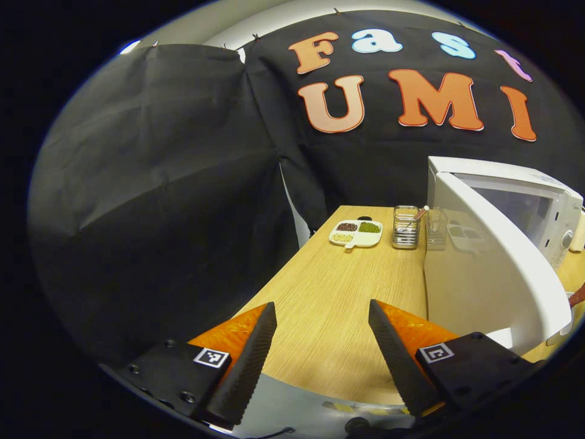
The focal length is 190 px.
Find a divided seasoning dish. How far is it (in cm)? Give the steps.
Pixel: (354, 232)
Edges: (329, 234), (381, 234)
Apparent size = 381 − 329 = 52 px
True size ≈ 15.8 cm
Depth = focal length × true size / apparent size = 190 × 15.8 / 52 = 57.7 cm
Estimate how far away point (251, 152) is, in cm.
79.3
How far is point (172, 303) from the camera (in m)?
0.512
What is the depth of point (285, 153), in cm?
94.9
